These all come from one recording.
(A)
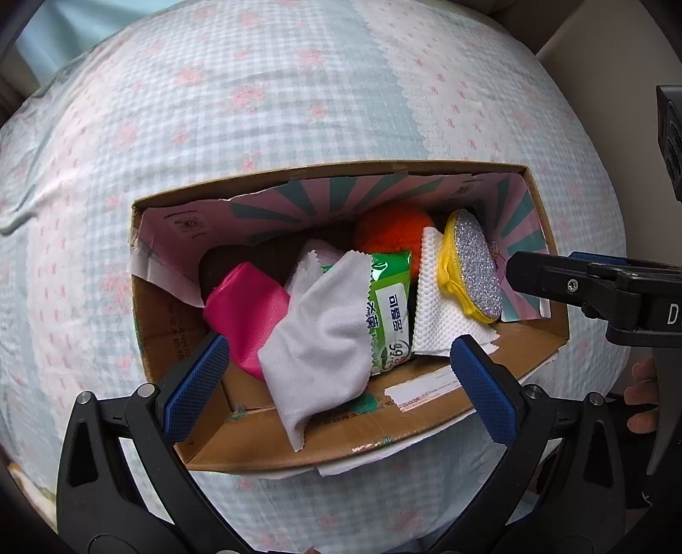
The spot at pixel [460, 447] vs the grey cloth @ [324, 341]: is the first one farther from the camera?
yep
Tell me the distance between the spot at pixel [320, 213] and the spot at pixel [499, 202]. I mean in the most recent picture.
7.2 inches
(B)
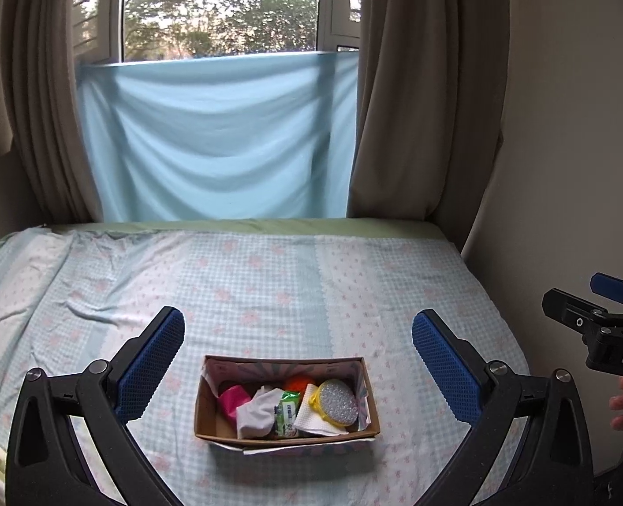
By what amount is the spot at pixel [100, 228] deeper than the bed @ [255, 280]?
5.1 inches
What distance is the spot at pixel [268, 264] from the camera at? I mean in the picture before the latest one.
8.9 inches
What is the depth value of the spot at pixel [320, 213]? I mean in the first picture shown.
8.2 inches
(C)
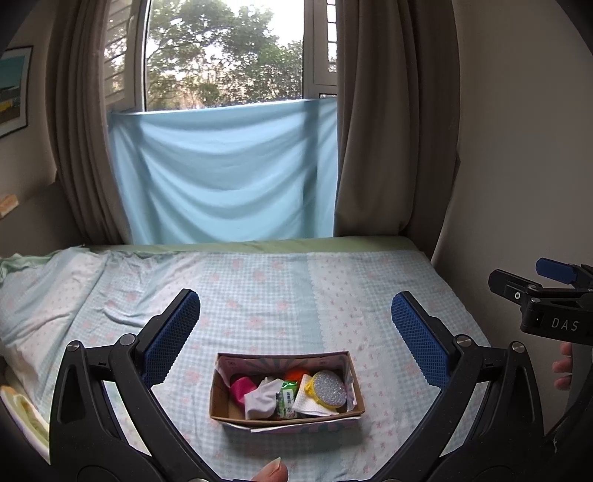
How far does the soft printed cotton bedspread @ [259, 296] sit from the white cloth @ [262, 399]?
16.0 inches
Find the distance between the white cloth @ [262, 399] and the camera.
15.3 inches
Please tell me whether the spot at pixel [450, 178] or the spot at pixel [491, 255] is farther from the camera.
the spot at pixel [450, 178]
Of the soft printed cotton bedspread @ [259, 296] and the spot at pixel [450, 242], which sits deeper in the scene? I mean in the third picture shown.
the spot at pixel [450, 242]
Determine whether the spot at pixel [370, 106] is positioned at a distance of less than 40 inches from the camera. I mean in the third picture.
yep
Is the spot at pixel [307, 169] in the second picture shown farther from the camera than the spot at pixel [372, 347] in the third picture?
yep
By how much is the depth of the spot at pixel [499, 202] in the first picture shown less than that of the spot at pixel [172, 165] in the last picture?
32.4 inches
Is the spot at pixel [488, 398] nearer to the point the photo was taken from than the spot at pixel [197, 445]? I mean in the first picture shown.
yep
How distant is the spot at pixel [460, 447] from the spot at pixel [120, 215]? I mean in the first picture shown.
18.5 inches
